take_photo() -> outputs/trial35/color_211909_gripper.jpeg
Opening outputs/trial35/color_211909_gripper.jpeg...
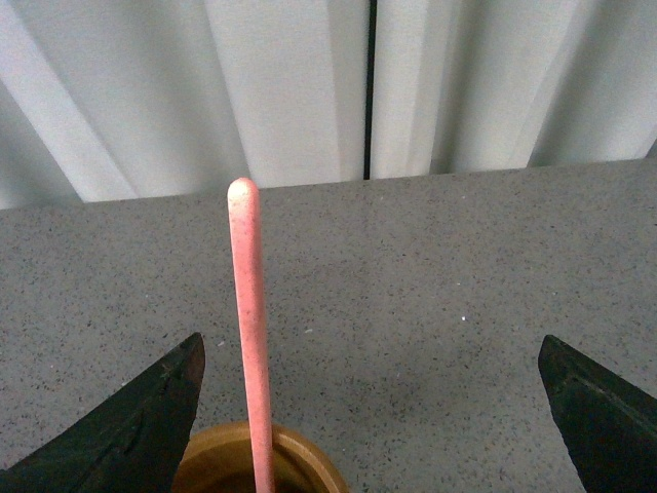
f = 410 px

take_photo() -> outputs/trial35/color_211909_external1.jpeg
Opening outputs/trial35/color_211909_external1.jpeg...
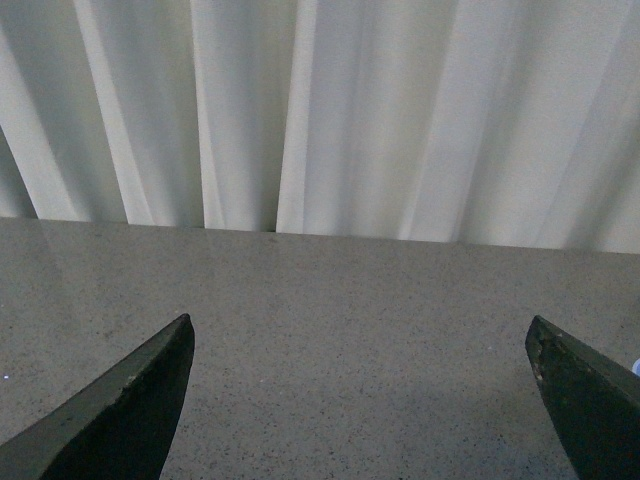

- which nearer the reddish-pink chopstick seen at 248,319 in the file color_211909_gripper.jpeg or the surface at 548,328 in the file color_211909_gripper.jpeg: the reddish-pink chopstick seen at 248,319 in the file color_211909_gripper.jpeg
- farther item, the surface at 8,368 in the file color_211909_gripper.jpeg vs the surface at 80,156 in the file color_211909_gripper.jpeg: the surface at 80,156 in the file color_211909_gripper.jpeg
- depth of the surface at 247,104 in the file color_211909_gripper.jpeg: 37 centimetres
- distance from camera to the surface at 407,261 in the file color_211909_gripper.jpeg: 36 centimetres
